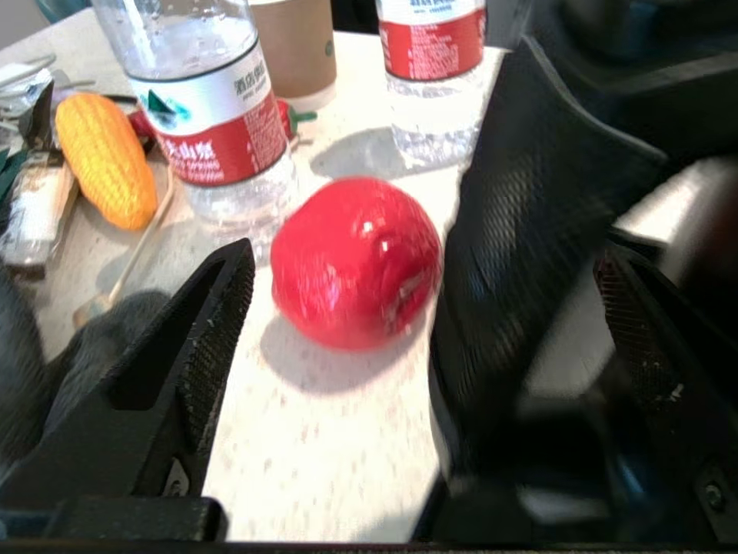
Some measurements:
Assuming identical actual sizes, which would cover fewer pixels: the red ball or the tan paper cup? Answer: The tan paper cup.
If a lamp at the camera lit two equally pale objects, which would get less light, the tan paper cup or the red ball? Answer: The tan paper cup.
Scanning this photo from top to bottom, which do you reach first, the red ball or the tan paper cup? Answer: The tan paper cup.
